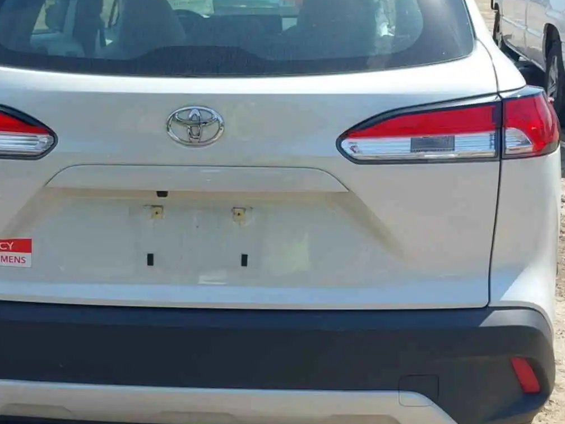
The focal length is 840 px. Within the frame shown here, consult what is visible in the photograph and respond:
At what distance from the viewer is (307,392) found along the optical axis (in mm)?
2280

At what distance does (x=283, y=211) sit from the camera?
7.29 ft

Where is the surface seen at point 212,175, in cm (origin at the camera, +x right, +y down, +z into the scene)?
(-18, -9, 216)

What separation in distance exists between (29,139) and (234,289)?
669 millimetres

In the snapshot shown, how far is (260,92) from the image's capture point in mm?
2161

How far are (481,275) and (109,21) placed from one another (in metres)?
1.25

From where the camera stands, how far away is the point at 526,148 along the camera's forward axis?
2275 mm

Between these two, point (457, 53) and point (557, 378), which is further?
point (557, 378)

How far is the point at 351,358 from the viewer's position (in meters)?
2.25

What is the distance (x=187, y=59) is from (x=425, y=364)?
40.4 inches

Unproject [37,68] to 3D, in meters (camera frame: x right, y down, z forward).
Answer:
(-0.67, -0.39, 2.24)

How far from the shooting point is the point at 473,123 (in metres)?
2.22

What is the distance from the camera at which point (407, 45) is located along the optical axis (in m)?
2.33

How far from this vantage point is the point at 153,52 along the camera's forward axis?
90.0 inches

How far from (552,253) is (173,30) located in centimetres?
124

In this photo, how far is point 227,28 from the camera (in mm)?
2334

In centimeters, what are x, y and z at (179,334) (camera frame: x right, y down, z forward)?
(-27, 32, 223)

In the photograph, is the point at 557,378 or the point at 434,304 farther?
the point at 557,378

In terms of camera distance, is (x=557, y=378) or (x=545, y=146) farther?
(x=557, y=378)

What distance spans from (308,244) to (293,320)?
203 mm

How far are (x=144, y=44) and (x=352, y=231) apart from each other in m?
0.77
